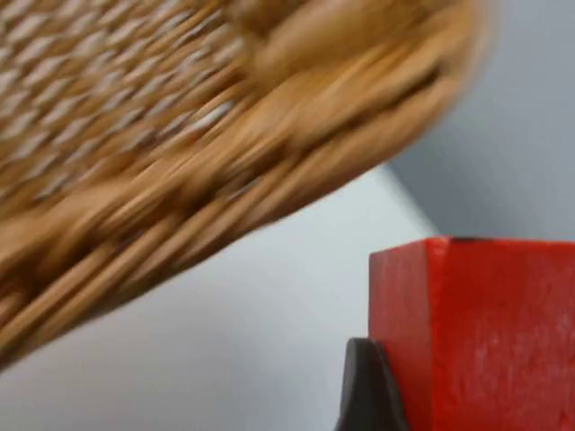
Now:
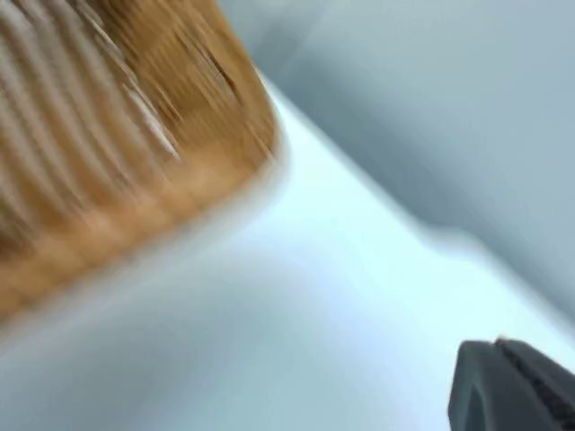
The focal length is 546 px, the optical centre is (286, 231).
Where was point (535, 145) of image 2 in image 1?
out of view
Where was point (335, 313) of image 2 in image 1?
out of view
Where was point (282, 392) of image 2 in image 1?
out of view
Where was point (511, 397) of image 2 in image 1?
on the gripper
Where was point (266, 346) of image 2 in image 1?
out of view
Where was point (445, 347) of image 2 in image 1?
out of view
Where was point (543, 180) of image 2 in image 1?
out of view
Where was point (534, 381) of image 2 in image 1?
on the gripper
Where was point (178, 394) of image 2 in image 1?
out of view
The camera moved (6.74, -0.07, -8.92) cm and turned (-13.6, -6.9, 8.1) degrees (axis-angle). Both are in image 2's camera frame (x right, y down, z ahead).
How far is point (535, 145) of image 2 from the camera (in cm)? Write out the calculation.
Same point in image 1: out of view, so can't triangulate
Estimated depth ≈ 44.5 cm
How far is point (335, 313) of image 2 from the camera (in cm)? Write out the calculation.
Same point in image 1: out of view, so can't triangulate
Estimated depth ≈ 39.7 cm
